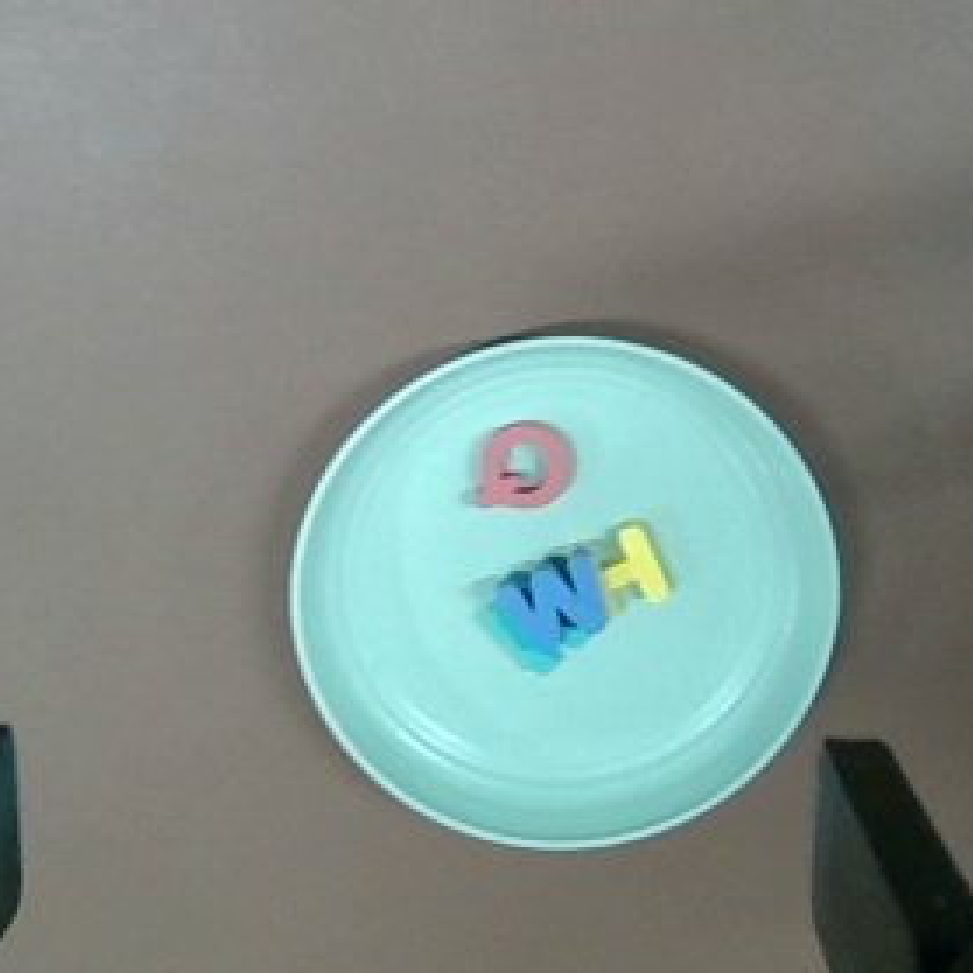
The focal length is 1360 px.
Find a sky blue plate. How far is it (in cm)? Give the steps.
Pixel: (670, 708)
Edges: (292, 591), (838, 591)
Size in pixels = 838 - 292 = 546 px
Physical size ≈ 20.0 cm
Distance from the camera = focal length · physical size / size in pixels = 1360 · 20.0 / 546 = 49.8 cm
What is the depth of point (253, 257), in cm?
49.3
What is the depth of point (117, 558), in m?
0.513
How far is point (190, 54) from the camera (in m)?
0.478
